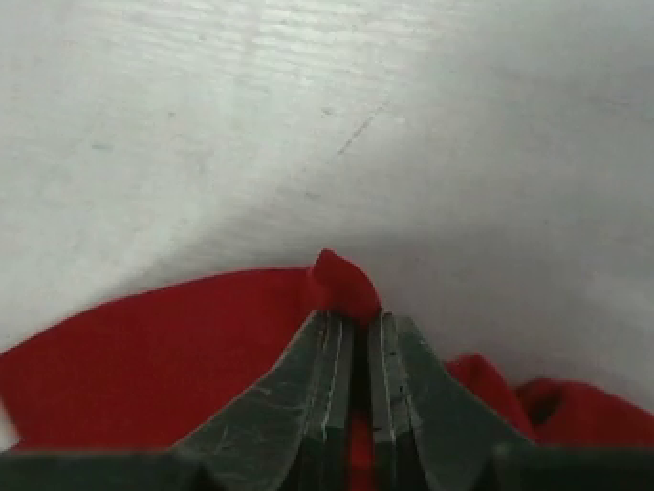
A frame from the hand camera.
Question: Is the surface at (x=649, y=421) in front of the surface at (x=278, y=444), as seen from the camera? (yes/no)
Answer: no

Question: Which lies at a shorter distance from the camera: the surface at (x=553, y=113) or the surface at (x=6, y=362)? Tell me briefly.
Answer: Should be the surface at (x=553, y=113).

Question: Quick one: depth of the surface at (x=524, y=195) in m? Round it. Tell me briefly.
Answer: Looks like 0.21 m.

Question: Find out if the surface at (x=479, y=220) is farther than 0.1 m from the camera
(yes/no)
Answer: yes

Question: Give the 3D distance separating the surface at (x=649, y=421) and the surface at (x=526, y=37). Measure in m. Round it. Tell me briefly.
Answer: 0.11 m

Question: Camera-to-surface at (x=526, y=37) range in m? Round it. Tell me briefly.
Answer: Roughly 0.20 m.

